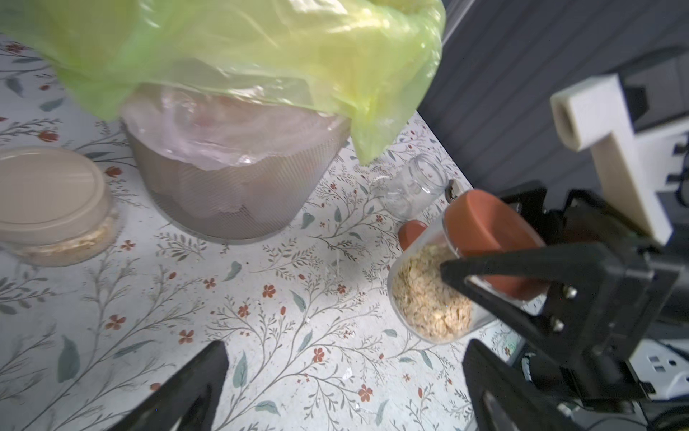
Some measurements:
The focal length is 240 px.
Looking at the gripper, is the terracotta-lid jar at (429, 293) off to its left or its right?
right

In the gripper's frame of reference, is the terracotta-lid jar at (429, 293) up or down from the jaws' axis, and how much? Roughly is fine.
down 4 centimetres

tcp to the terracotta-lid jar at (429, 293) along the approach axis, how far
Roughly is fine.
8 centimetres

